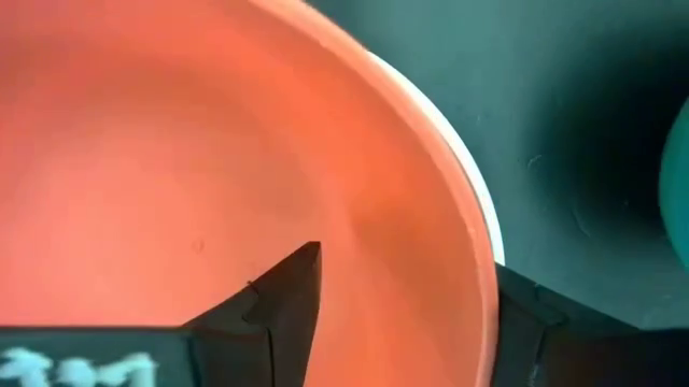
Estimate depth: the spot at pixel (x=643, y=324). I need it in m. Estimated at 0.178m.
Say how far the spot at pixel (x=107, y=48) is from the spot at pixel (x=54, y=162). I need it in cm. roughly 5.5cm
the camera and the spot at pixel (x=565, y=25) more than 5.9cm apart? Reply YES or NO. YES
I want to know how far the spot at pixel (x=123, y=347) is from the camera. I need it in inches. 1.4in from the camera.
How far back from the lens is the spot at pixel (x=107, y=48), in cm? It's roughly 10.9cm from the lens.
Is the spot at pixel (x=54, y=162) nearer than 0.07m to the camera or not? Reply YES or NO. NO
